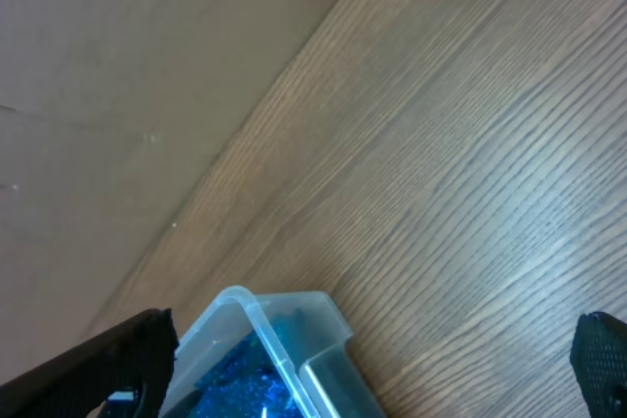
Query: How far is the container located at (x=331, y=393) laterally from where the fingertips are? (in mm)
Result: left: 40mm
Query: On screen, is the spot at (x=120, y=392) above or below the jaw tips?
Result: below
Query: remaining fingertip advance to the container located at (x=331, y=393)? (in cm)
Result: about 20cm
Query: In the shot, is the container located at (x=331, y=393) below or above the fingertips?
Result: below
